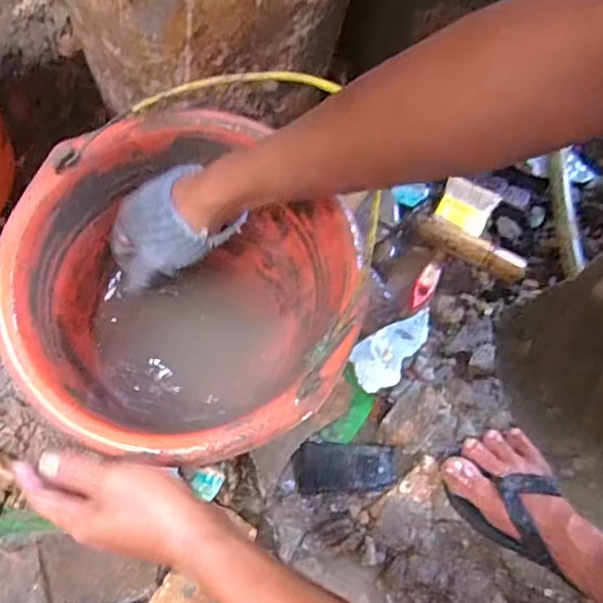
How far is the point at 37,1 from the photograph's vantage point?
823 mm

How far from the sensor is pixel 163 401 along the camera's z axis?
58.0 centimetres

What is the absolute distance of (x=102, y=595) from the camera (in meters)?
0.547

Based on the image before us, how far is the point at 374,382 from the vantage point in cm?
66.5

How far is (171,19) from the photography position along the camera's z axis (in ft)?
1.647

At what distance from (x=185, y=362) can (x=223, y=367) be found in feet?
0.134

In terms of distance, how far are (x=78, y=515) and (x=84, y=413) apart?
0.264 feet

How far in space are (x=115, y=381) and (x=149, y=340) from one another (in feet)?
0.219

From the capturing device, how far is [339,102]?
0.392 m

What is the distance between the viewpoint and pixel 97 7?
0.517 metres

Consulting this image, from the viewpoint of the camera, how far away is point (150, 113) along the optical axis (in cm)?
50.1

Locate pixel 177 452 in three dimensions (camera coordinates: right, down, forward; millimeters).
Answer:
(-92, 111, 425)

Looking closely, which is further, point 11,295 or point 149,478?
point 11,295

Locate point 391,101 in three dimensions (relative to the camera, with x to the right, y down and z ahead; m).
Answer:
(0.046, -0.110, 0.362)

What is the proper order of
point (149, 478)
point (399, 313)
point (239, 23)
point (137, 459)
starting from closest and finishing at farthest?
point (149, 478) < point (137, 459) < point (239, 23) < point (399, 313)

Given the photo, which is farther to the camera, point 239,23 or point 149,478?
point 239,23

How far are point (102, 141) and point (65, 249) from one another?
0.101 meters

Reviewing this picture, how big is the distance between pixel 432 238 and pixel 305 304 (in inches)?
8.64

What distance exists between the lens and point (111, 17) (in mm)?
521

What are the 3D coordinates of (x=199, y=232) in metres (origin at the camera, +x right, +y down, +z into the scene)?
(-0.080, -0.051, 0.462)

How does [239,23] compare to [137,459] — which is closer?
[137,459]

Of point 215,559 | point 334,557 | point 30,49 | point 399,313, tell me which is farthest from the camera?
point 30,49

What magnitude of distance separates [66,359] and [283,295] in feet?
0.755
